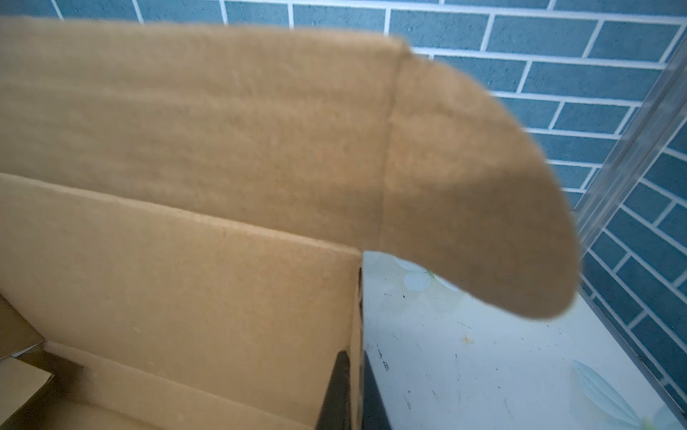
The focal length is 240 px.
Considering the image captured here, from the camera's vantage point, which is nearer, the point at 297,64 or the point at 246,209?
the point at 297,64

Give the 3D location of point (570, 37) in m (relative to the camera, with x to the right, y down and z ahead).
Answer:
(0.273, -0.218, 0.300)

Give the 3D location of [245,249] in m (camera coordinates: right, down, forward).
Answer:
(-0.037, 0.008, 0.085)

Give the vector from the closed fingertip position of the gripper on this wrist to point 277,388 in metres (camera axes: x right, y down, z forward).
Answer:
(-0.040, 0.037, 0.044)

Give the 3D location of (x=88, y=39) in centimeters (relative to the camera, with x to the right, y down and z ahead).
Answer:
(-6.0, -4.0, 5.6)

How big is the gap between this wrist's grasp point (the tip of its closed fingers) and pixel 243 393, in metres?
0.100

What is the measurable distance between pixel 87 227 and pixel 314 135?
0.106 m

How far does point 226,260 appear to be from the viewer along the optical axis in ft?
0.297

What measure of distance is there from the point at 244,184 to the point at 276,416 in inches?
6.23

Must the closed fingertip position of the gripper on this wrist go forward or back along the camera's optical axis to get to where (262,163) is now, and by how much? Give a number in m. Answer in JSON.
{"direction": "back", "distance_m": 0.031}

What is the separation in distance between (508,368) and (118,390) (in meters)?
0.366

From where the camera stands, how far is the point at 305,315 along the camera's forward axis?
0.099 meters

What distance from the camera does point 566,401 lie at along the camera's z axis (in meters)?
0.242

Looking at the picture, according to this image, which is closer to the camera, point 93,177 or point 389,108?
point 389,108

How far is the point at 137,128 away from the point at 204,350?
0.114 meters

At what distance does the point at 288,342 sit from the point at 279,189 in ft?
0.246

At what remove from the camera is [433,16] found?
30.4cm

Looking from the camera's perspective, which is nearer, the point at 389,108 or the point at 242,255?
the point at 389,108

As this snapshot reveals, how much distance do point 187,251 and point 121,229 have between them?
27 millimetres

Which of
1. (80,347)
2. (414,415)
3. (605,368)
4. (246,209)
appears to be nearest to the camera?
(246,209)

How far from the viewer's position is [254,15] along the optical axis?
12.81 inches

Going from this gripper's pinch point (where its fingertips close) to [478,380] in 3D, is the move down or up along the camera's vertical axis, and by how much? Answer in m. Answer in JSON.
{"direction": "down", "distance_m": 0.101}

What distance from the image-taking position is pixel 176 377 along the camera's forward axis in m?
0.163

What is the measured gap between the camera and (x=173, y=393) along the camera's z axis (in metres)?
0.176

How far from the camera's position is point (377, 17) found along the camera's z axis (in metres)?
0.311

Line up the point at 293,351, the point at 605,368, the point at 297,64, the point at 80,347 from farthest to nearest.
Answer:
the point at 605,368, the point at 80,347, the point at 293,351, the point at 297,64

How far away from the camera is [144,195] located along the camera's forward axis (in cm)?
8.2
